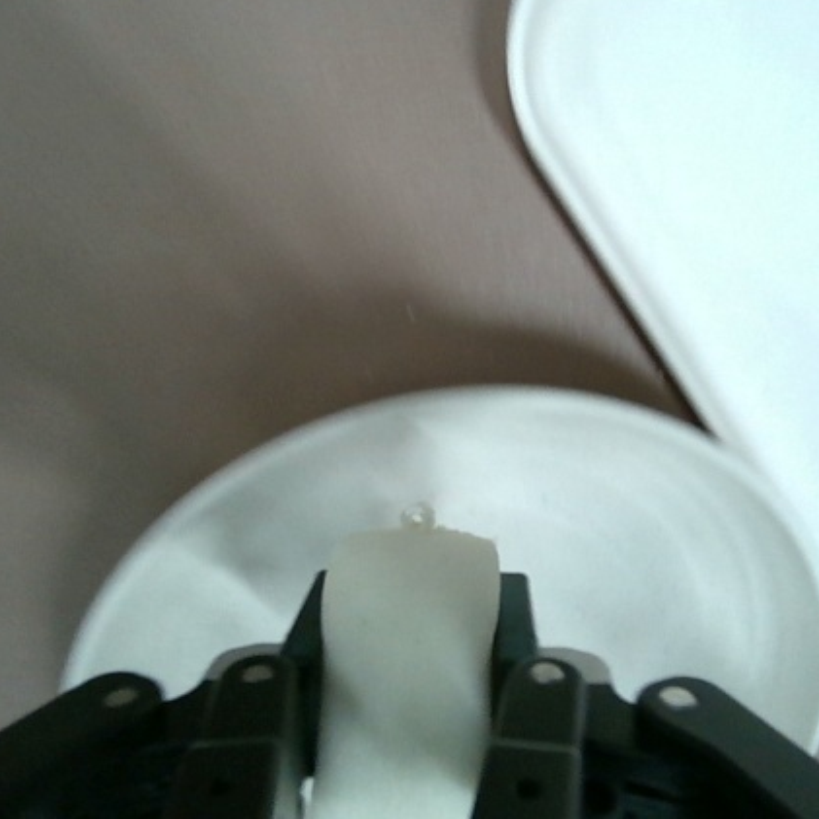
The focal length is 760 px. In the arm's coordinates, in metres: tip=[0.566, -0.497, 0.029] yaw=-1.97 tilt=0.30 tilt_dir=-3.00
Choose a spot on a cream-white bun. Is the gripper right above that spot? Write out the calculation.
Cream-white bun: at (405, 666)
Where the gripper would land: (406, 556)
Gap right in the image: about -0.005 m
Gap up in the image: about 0.026 m, ignoring height (the point only appears below the landing spot because of the viewpoint)
Image right, in the arm's axes = (cos(yaw), sin(yaw)) = (cos(-1.97), sin(-1.97)) = (-0.389, -0.921)
Image up, in the arm's axes = (-sin(yaw), cos(yaw)) = (0.921, -0.389)
Move = gap right * image right + gap up * image up = -0.005 * (-0.389, -0.921) + 0.026 * (0.921, -0.389) = (0.026, -0.006) m
Goal = tip + move = (0.566, -0.497) + (0.026, -0.006) = (0.592, -0.503) m
Distance to move = sqrt(0.026^2 + (-0.006)^2) = 0.027 m
Lined up (within 0.02 m)? 0.027 >= 0.02, so no
